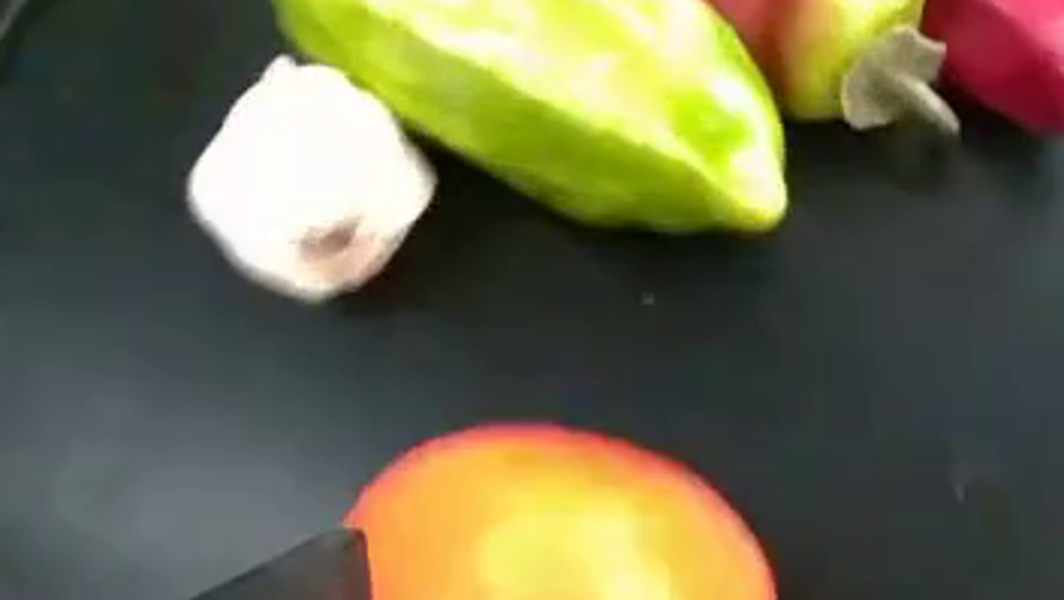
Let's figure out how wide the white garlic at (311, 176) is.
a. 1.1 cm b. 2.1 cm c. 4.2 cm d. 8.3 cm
c.

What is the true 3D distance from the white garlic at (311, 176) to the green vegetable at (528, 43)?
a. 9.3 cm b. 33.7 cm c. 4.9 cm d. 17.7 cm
c.

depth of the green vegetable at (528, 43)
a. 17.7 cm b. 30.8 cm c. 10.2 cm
a.

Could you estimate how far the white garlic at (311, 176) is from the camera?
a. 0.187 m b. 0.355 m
a.

